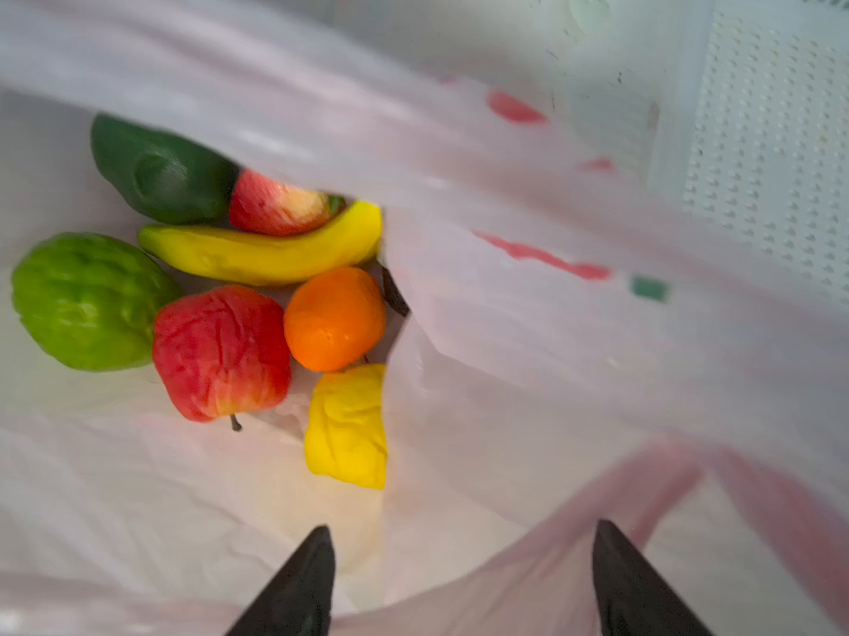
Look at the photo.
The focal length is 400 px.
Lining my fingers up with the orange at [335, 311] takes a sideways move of 6.3 cm to the left.
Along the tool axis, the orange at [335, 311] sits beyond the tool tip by 12.4 cm.
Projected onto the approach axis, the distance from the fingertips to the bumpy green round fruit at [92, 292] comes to 11.6 cm.
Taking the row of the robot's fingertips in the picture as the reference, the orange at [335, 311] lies above it.
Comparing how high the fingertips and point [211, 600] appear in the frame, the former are higher.
